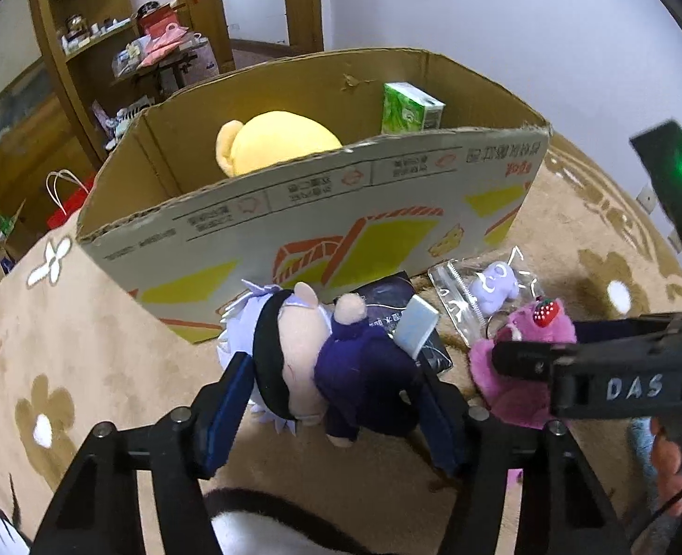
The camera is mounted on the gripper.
Depth to the spot at pixel <555, 318>, please. -> About 12.4 cm.
Find out if the spot at pixel <340, 525> is farther than 20 cm from the camera -> No.
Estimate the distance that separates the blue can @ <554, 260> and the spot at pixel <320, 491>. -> No blue can in view.
Quick one: depth of the green-and-white tissue pack? -> About 18.6 cm.
At which pixel can you see a yellow plush, and how far away, in cm? -> <277, 141>, 17.8 cm
